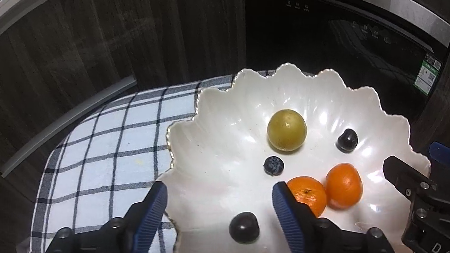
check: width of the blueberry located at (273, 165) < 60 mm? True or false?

true

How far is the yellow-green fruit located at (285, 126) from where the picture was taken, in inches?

8.1 in, roughly.

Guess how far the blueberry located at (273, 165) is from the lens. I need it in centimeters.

Somewhere near 20.5 cm.

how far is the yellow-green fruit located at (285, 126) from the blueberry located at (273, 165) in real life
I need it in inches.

~1.8 in

